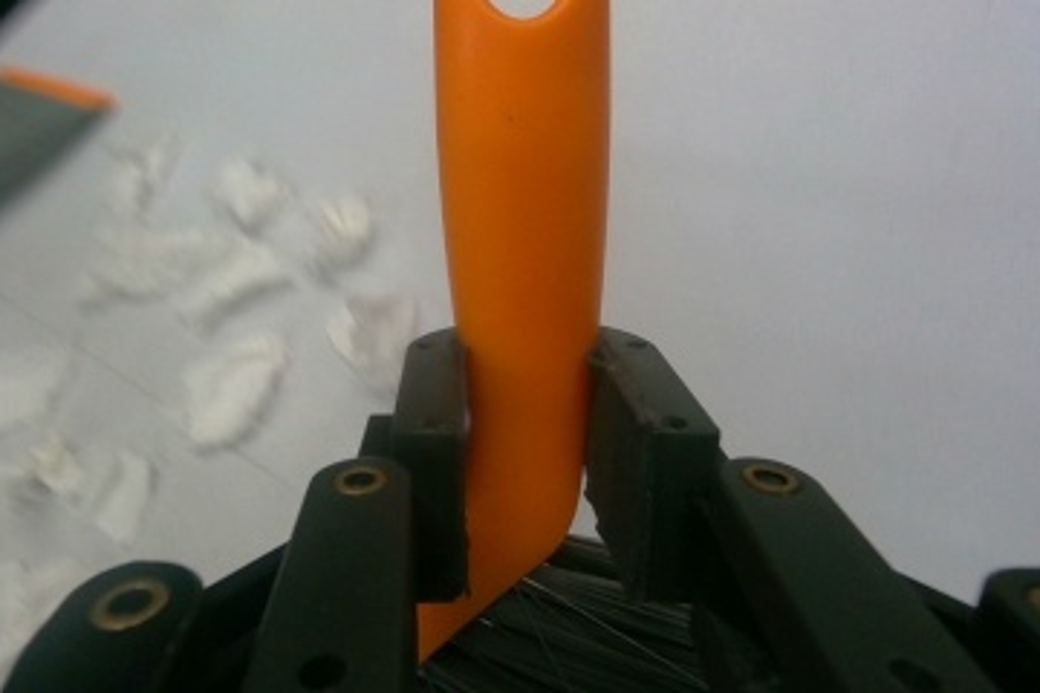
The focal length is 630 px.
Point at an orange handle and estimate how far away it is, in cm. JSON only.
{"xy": [524, 82], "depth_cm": 8.0}
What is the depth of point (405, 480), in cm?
7.1
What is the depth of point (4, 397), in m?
0.296
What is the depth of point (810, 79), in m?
0.226
